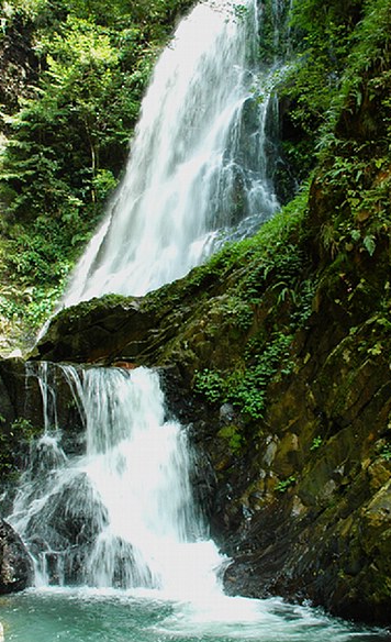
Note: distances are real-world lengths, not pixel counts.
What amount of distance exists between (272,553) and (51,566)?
2.48 metres

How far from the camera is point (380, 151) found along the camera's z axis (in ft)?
22.2

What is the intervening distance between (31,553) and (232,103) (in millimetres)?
11324

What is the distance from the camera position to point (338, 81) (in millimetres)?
9957

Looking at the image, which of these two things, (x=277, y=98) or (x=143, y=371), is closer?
(x=143, y=371)

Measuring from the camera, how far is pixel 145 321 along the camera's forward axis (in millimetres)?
10446

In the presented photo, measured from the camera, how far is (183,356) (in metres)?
8.74

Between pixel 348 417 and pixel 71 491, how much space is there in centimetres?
353

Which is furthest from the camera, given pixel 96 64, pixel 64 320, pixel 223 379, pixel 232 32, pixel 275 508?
pixel 96 64

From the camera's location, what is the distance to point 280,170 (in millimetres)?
12654

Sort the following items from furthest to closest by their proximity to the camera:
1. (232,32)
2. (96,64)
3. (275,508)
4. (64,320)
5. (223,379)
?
(96,64), (232,32), (64,320), (223,379), (275,508)

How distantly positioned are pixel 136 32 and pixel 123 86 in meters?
1.81

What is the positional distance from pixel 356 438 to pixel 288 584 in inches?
59.4

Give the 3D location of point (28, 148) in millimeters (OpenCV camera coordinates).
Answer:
(-5339, -5491, 18954)

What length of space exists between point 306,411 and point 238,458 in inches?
47.6

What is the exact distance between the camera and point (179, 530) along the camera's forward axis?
739cm

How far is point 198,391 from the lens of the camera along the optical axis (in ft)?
27.2

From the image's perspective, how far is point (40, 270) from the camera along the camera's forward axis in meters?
17.6

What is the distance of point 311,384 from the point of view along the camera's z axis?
6.87 m

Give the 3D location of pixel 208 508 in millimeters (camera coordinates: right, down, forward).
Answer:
(159, 2293, 7420)

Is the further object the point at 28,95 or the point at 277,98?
the point at 28,95

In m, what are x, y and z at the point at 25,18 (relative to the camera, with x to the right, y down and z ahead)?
(-5.84, -10.41, 20.22)
